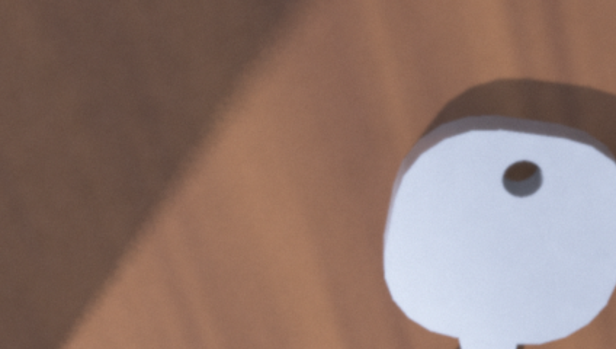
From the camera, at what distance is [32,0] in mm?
110

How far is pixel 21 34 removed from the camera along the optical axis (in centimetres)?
11.1

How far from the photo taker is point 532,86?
0.112 metres

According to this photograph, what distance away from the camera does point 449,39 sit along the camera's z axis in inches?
4.34

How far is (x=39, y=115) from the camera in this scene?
0.378 ft

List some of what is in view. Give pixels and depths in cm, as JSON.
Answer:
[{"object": "key", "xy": [497, 275], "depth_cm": 11.7}]

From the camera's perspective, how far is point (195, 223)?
120 millimetres

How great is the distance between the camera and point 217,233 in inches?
4.74

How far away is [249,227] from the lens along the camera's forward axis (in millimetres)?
120
